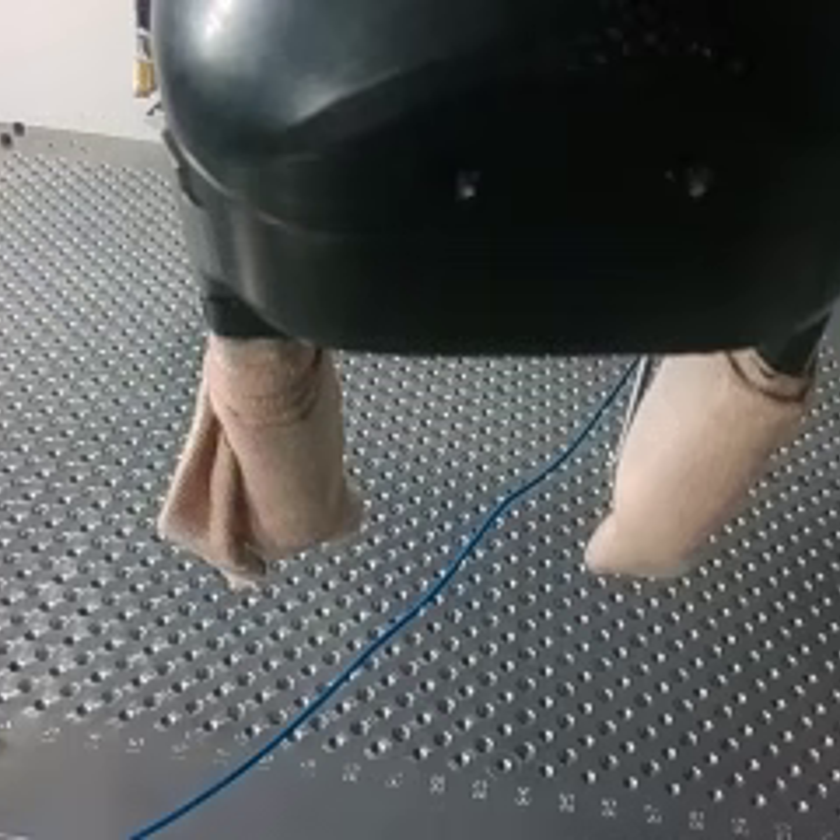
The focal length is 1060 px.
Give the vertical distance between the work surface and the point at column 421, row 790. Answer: Roughly 0 centimeters
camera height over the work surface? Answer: Roughly 42 centimeters
